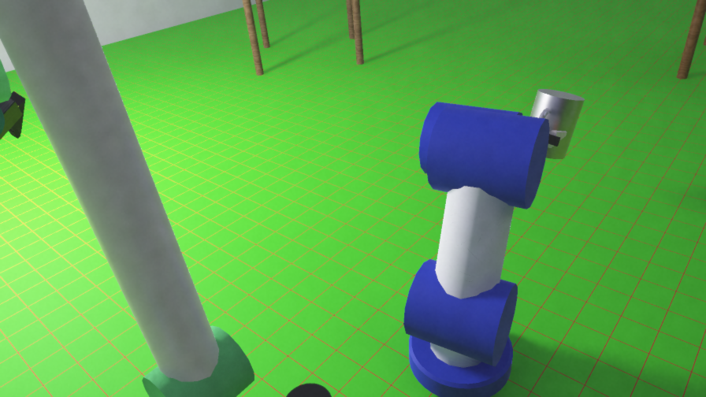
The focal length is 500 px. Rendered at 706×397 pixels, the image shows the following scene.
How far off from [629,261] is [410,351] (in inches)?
16.88

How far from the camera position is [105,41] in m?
2.490

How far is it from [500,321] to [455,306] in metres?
0.054

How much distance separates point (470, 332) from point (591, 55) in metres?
1.501

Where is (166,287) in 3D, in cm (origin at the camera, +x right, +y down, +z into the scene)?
(-16.3, 7.8, 43.5)

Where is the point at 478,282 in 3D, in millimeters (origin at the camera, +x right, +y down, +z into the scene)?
(149, 99, 588)

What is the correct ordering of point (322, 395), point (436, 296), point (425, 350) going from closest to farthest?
point (322, 395) < point (436, 296) < point (425, 350)

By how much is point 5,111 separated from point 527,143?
0.545m

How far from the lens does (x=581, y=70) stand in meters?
1.621

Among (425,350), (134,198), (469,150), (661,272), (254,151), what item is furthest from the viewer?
(254,151)

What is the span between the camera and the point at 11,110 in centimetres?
52.6

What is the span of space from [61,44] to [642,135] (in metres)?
1.256

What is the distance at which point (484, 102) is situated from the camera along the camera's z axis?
4.808 feet

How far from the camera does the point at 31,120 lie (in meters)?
1.650

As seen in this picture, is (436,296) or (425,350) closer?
(436,296)

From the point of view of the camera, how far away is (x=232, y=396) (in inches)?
20.27

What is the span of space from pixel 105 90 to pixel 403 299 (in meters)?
0.565

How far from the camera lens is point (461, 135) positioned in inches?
21.99

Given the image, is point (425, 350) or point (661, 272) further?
point (661, 272)

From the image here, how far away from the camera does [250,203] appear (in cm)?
109.0

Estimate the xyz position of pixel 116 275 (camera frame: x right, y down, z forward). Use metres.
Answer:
(-0.204, 0.066, 0.429)

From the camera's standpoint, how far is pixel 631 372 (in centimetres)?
65.3

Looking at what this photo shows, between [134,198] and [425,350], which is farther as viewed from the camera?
[425,350]
